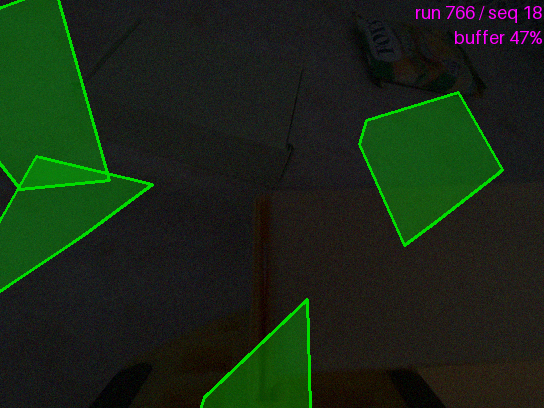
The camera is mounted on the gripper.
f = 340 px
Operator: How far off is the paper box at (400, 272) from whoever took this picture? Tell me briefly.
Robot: 6.1 centimetres.
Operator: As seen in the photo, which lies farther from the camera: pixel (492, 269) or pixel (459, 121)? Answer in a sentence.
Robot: Pixel (459, 121), it's more distant.
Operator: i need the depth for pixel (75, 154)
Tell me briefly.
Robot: About 23.2 centimetres.
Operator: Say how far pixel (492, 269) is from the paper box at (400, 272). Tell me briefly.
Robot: About 1.7 centimetres apart.
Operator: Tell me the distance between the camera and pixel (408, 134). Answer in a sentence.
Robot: I'd estimate 34.1 centimetres.
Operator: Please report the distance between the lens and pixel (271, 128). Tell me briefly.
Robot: Roughly 23.4 centimetres from the viewpoint.
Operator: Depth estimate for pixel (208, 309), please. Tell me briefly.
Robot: 19.4 centimetres, roughly.
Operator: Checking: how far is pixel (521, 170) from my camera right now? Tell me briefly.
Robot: About 35.2 centimetres from the camera.
